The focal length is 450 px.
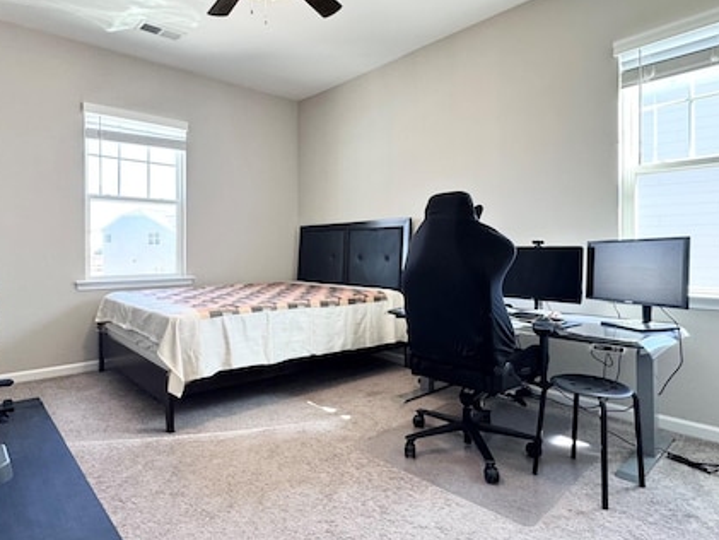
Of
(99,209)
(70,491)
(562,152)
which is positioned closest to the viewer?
(70,491)

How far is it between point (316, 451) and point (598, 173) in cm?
252

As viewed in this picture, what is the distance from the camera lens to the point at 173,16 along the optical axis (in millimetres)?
3310

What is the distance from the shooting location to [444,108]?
398cm

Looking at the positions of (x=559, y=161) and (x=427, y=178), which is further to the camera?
(x=427, y=178)

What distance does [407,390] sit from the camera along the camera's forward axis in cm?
358

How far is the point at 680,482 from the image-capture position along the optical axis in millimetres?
2315

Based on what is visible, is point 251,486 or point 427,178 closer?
point 251,486

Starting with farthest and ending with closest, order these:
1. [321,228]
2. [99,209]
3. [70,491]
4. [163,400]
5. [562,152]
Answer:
[321,228], [99,209], [562,152], [163,400], [70,491]

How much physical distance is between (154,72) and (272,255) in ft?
7.46

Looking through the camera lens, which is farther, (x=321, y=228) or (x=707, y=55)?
(x=321, y=228)

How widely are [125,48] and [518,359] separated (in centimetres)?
408

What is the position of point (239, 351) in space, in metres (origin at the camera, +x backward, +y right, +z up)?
(-2.95, -0.81, -0.53)

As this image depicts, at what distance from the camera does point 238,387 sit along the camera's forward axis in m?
3.50

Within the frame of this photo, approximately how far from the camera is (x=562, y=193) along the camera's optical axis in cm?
331

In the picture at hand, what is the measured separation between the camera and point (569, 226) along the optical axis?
3288 millimetres

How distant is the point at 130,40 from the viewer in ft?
12.0

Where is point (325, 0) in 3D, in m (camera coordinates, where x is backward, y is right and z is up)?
(-2.56, -0.21, 1.57)

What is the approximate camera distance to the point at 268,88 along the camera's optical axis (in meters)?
4.96

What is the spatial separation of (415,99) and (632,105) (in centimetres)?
177

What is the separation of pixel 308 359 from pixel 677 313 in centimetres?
237

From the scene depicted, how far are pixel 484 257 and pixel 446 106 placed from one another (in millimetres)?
2241

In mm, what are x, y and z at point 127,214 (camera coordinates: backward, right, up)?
(-4060, -2224, 532)
